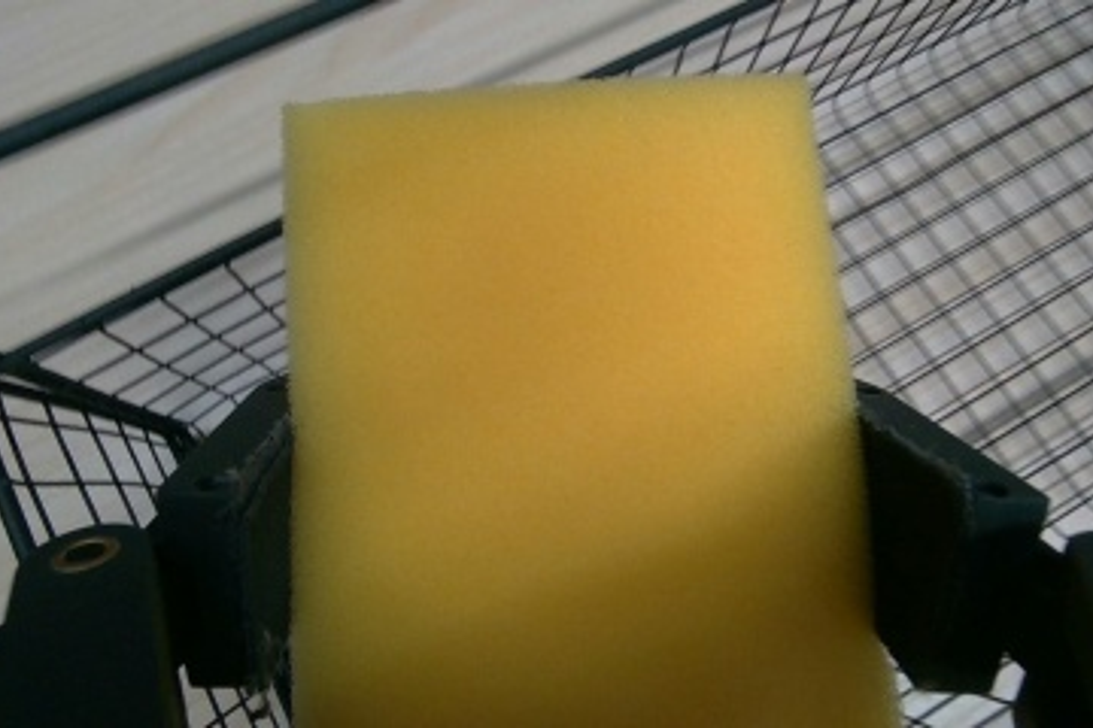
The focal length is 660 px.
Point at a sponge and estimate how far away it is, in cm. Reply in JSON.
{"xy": [578, 526], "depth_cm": 7.0}
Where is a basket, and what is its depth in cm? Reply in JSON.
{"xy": [979, 95], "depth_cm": 21.6}
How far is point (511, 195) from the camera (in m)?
0.072
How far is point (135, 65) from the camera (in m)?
0.217
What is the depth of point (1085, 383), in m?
0.193
